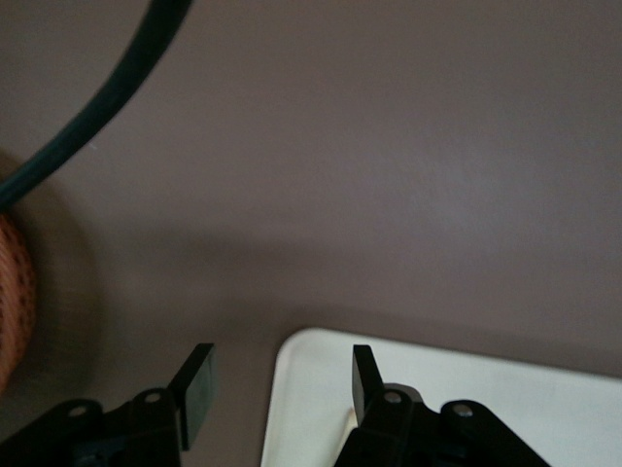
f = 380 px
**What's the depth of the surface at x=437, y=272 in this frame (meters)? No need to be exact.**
Depth: 0.32 m.

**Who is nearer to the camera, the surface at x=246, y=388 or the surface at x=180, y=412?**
The surface at x=180, y=412, by the look of it.

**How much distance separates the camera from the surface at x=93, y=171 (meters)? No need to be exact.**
Approximately 0.33 m.

